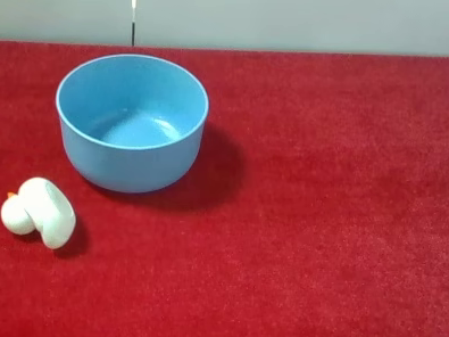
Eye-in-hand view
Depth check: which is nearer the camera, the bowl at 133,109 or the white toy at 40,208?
The white toy.
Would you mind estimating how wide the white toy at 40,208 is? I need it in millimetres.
37 mm.
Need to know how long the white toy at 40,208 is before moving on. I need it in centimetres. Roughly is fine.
5 cm.
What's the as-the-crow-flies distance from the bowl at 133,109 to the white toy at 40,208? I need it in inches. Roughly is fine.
6 in.
